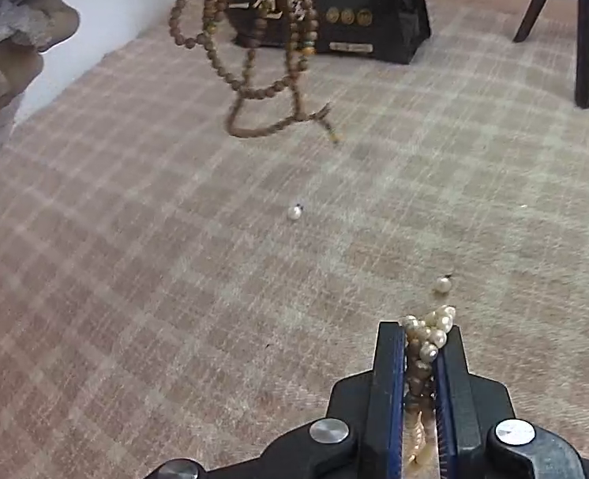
1. What's the camera depth reading for the surface at (418, 177)?
A. 70 cm
B. 336 cm
C. 32 cm
D. 153 cm
C
2. please estimate depth for the surface at (524, 81)
A. 37 cm
B. 62 cm
C. 23 cm
D. 14 cm
A
3. Let me know the depth of the surface at (506, 118).
A. 14 cm
B. 34 cm
C. 22 cm
B
4. How far apart are the surface at (347, 224) and the surface at (506, 118) in real space, point to point?
A. 16 cm
B. 59 cm
C. 31 cm
D. 8 cm
A
